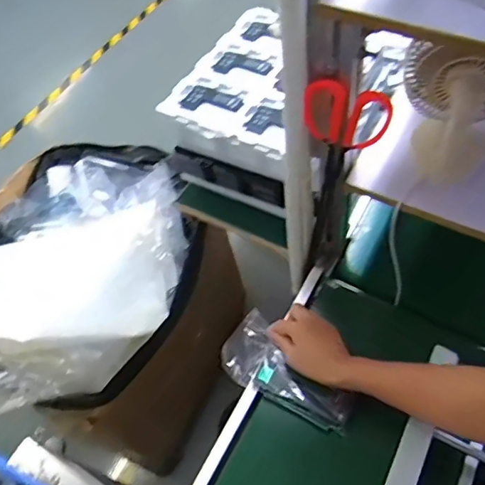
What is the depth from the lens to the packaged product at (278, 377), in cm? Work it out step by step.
Edges: (232, 333), (342, 430)
Actual size parallel to the image plane ≈ 19.6 cm
Size in pixels = √((342 - 232)² + (430 - 333)²) = 147 px
Focal length ≈ 500 px
Distance = focal length × actual size / size in pixels = 500 × 19.6 / 147 = 66.7 cm
